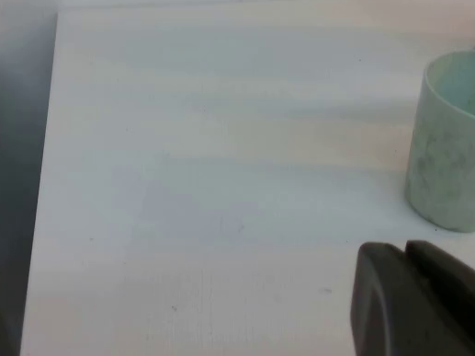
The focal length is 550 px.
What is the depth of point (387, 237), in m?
0.342
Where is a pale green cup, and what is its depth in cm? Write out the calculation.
Position in the image: (447, 154)
Opposite edges: (441, 55), (441, 227)
Apparent size = 227 - 55 = 172 px
Real size ~ 10.2 cm
Distance from the camera = focal length * real size / apparent size = 550 * 10.2 / 172 = 32.6 cm
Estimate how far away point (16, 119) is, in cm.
69.9
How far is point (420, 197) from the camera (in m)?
0.340
